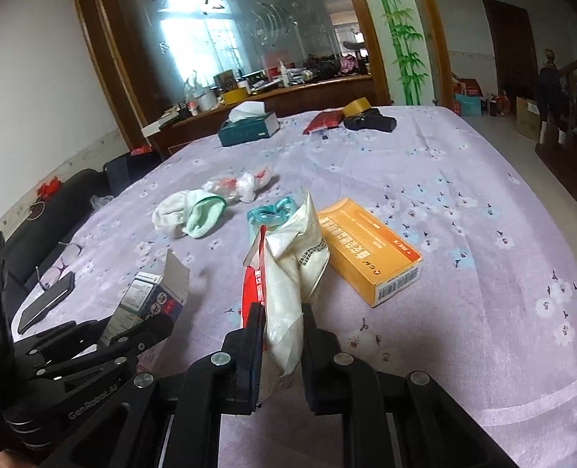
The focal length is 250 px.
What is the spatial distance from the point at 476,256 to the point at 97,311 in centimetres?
40.7

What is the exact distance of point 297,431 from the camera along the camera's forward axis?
10.9 cm

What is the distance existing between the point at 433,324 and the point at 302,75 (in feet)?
3.007

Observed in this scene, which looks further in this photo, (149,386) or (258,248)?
(258,248)

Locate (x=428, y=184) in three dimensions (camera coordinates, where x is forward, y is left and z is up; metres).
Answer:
(0.268, -0.169, 0.060)

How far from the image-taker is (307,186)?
0.337 m

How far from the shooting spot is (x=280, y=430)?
112mm

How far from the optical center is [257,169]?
0.351 m

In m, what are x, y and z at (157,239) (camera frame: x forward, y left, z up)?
(0.335, 0.192, -0.007)

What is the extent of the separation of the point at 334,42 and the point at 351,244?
1.025 metres

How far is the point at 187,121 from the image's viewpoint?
1057 mm

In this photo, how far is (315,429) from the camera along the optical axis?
108 mm

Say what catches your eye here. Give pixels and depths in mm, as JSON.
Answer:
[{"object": "orange box", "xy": [368, 243], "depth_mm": 182}]

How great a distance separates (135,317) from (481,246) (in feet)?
0.924

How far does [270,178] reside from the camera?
357 millimetres

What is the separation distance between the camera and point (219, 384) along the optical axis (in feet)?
0.222

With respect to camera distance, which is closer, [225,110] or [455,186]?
[455,186]

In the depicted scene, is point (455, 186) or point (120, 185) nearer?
point (455, 186)
